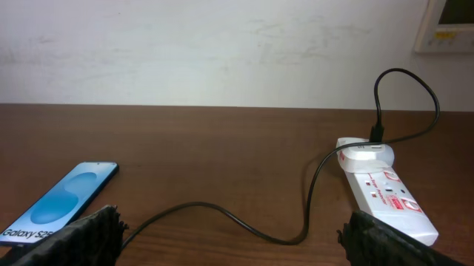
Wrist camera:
Can you tell me the distance from the gripper's fingers to the phone in m? -> 0.340 metres.
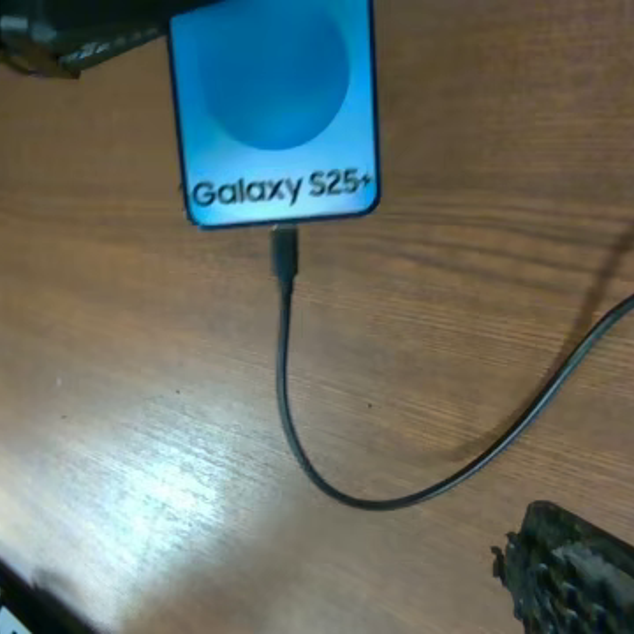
Can you tell me the distance from the gripper's fingers to the phone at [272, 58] in m? -> 0.169 metres.
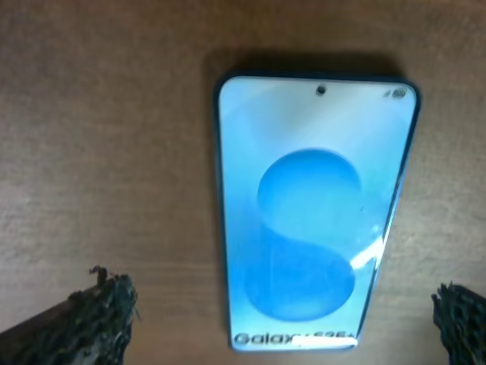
Can you tell me the distance from the gripper's fingers to the phone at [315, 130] in m? -> 0.063 metres.
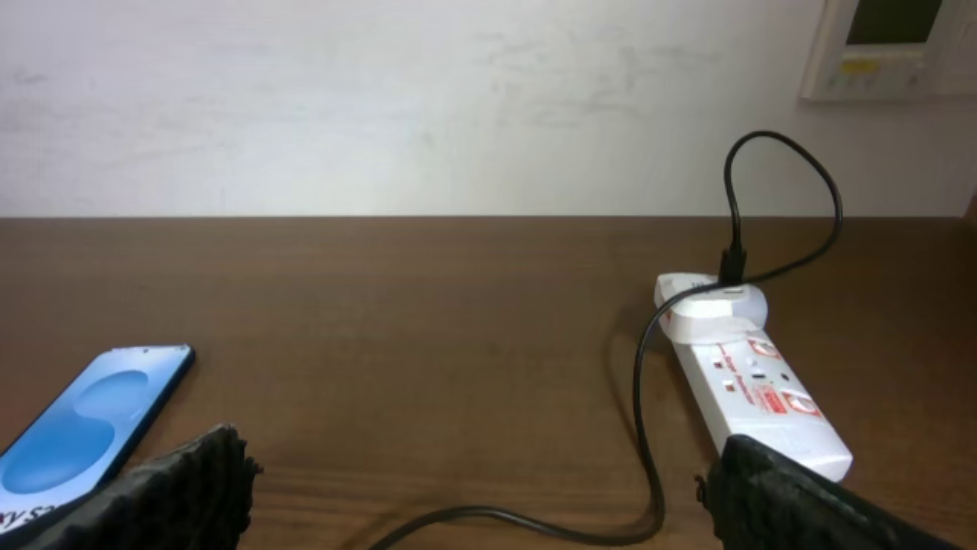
Can you tell me the distance from the gripper's fingers to the phone in m? -> 0.333 metres.
